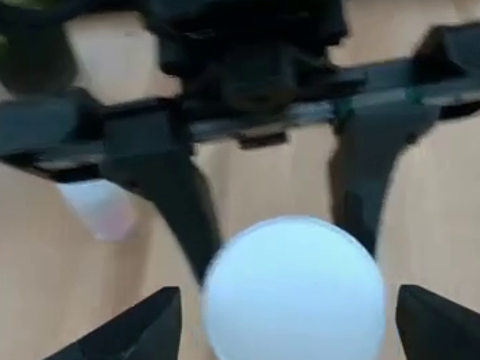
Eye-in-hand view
Q1. Let me know the depth of the white cap @ (293,307).
(A) 4.2in
(B) 1.5in
(C) 2.5in
A1. (A) 4.2in

